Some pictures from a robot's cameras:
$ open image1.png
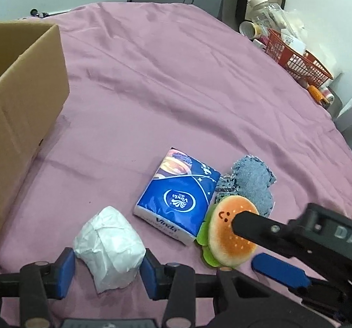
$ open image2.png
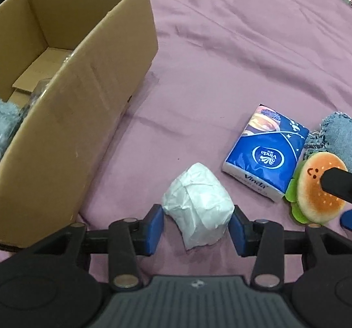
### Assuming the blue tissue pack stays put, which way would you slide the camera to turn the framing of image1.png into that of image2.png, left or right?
left

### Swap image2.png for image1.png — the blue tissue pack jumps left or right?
left

